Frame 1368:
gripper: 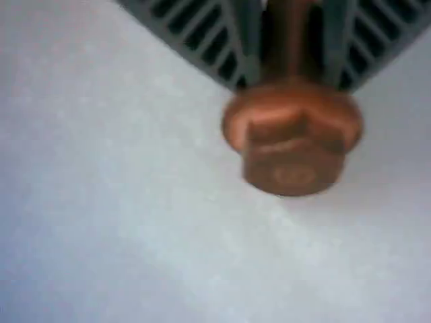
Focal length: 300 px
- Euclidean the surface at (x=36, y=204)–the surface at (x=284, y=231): 117mm
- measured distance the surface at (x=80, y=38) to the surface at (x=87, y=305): 135mm
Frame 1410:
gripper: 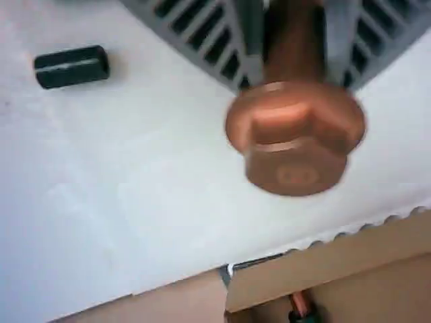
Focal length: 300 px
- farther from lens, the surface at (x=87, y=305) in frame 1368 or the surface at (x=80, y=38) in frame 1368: The surface at (x=87, y=305) in frame 1368
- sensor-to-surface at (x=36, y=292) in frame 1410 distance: 304mm
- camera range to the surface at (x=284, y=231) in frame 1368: 139mm
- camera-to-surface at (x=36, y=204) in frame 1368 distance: 144mm
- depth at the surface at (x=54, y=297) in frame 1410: 305mm
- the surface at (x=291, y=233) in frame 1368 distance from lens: 139mm
